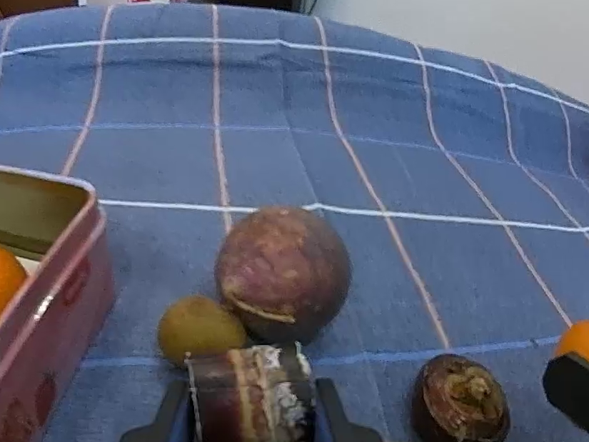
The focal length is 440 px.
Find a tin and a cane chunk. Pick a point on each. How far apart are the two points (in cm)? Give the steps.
Tin: at (91, 251), depth ≈ 13.7 cm
Cane chunk: at (250, 408), depth ≈ 10.2 cm
Difference in the image plane ≈ 6.6 cm
Depth difference = 13.7 - 10.2 = 3.5 cm
Distance = √(difference in the image plane² + depth difference²) = √(6.6² + 3.5²) = 7.5 cm
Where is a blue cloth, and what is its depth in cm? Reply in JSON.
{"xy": [334, 116], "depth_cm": 30.6}
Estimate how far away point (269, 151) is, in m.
0.262
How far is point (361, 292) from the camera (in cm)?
18.7
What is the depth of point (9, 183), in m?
0.149
